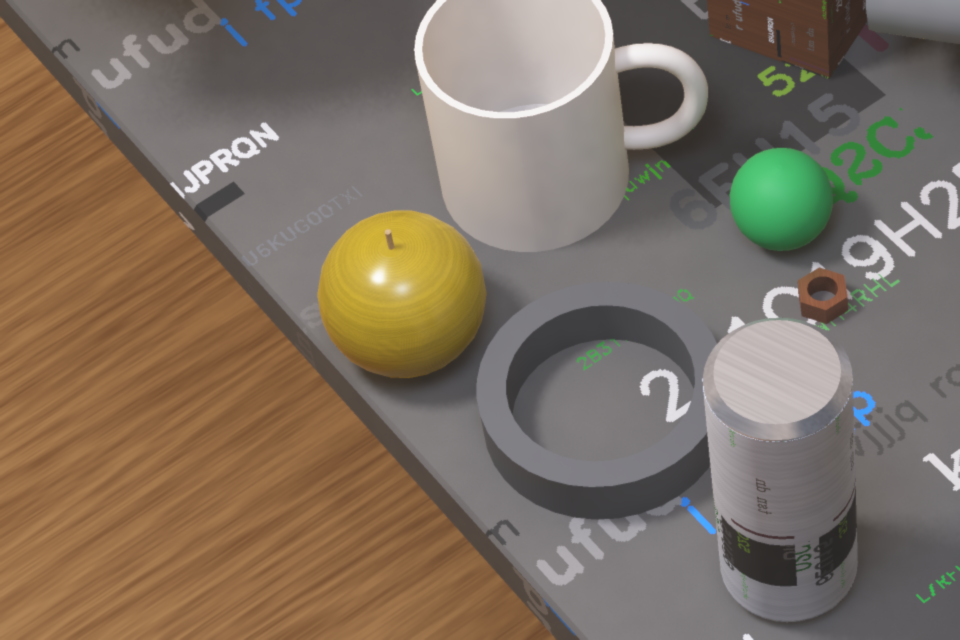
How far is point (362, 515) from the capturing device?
2327 mm

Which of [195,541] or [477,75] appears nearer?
[477,75]

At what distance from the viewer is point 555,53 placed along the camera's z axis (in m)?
1.300

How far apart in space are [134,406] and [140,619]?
0.198 metres

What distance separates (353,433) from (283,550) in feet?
0.380

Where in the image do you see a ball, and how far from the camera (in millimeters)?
[781,199], 1241 millimeters

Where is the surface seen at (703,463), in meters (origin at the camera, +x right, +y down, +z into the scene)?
(0.089, 0.057, 1.207)

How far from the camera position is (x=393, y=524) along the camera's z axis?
231.9 centimetres

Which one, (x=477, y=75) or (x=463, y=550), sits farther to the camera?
(x=463, y=550)

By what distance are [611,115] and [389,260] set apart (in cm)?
11.6

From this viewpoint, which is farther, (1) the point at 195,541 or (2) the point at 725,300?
(1) the point at 195,541

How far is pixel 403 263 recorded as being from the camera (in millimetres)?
1213

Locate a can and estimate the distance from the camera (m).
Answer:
[783, 467], 1.076 m

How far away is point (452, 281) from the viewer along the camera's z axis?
1.216 meters

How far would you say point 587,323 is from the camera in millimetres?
1247

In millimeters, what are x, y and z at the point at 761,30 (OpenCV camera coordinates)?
(123, -126, 1323)

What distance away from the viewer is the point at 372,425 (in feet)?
4.161

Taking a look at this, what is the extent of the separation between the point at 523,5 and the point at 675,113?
0.079m

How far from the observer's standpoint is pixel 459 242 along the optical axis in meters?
1.229
